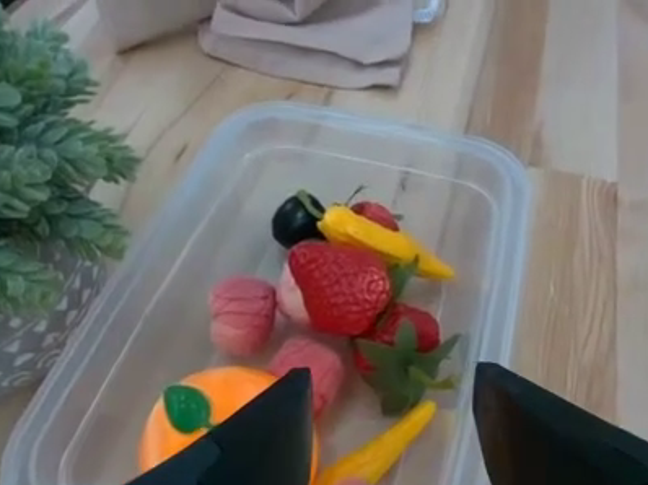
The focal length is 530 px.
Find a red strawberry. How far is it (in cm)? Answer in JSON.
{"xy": [342, 280], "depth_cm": 17.6}
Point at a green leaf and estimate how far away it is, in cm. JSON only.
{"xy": [186, 404], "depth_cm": 14.8}
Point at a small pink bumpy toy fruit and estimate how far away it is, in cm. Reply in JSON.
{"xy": [245, 293], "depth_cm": 19.6}
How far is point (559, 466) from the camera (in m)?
0.071
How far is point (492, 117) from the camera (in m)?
0.290
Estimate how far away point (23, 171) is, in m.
0.132
